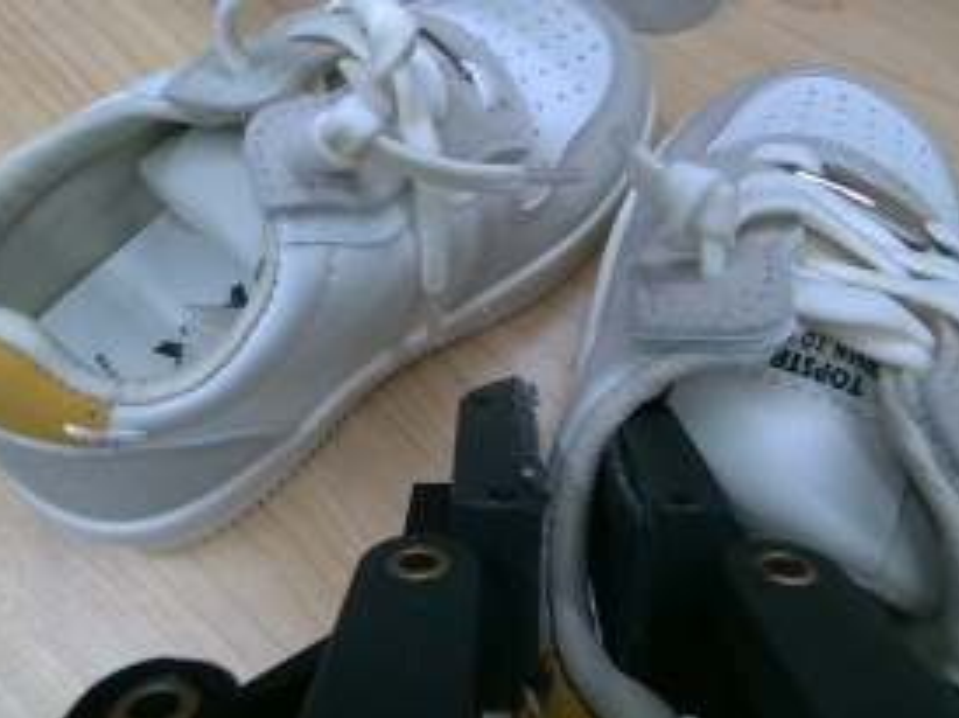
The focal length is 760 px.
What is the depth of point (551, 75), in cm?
15.4
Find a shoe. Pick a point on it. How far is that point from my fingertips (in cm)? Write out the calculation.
Where the fingertips would meet: at (556, 464), depth ~ 11.2 cm
Shoe: at (302, 208), depth ~ 11.3 cm
Ahead = object depth - fingertip depth = 11.3 - 11.2 = 0.1 cm
Right of the fingertips ~ -3.8 cm
Down from the fingertips ~ -3.8 cm
Straight-line distance = sqrt(ahead**2 + right**2 + down**2) = sqrt(0.1**2 + (-3.8)**2 + (-3.8)**2) = 5.4 cm
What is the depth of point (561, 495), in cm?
9.3
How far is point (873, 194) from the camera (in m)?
0.095
